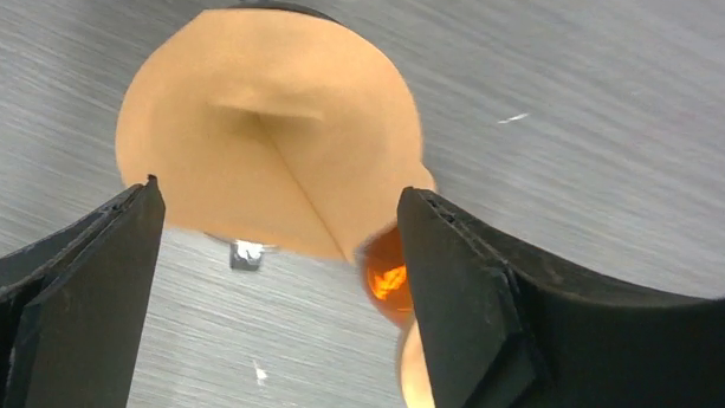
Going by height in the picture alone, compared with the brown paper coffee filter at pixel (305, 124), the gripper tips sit lower.
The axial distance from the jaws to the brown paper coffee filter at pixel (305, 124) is 7 cm.
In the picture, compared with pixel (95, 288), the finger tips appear higher.
